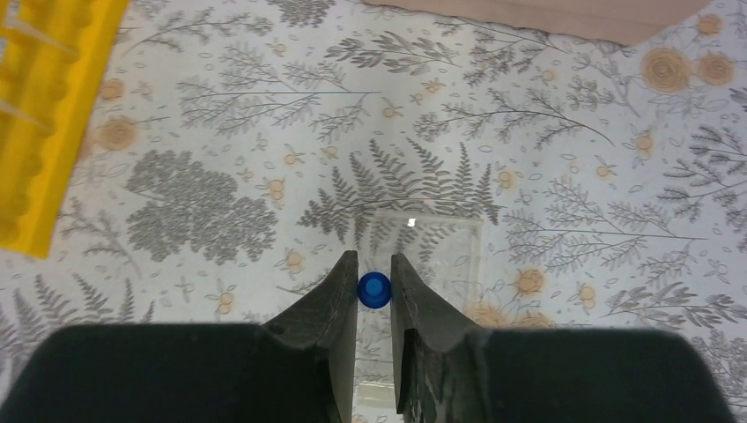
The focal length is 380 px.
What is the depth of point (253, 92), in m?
0.32
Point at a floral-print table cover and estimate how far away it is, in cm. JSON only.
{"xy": [304, 115], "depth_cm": 31.2}
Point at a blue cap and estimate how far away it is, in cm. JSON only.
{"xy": [374, 285], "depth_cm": 13.6}
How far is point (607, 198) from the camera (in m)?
0.30
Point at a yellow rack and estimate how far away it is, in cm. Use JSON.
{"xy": [58, 34], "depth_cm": 30.7}
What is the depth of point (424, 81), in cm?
31.3
